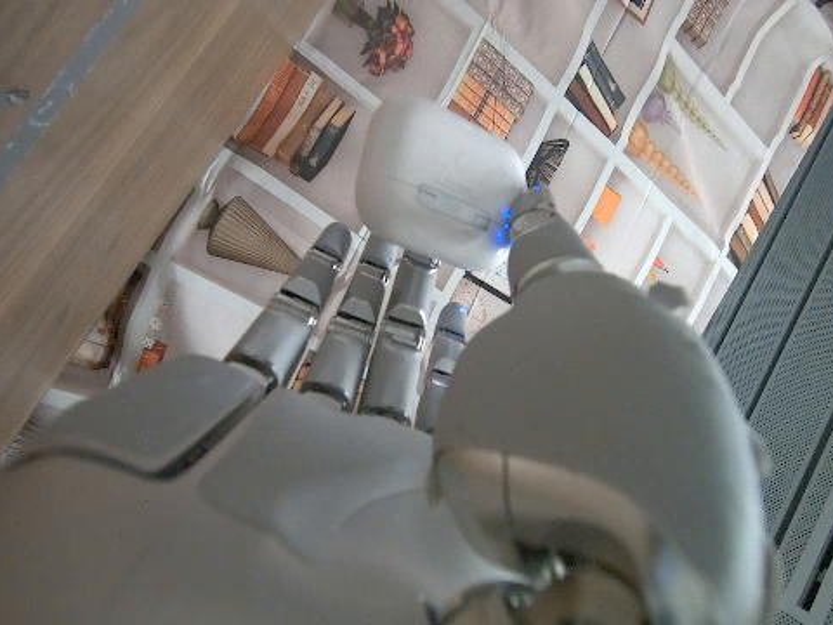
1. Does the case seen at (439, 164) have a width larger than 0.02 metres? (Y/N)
Y.
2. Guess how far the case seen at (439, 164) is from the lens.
121 millimetres.
